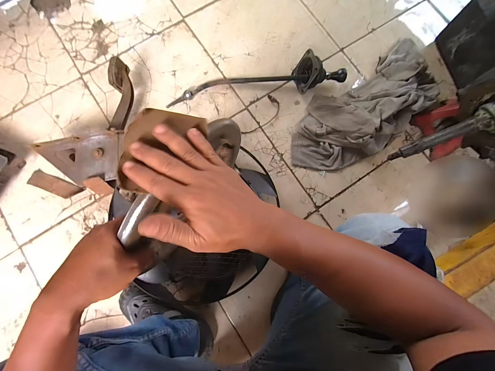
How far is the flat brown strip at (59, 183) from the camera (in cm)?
70.0
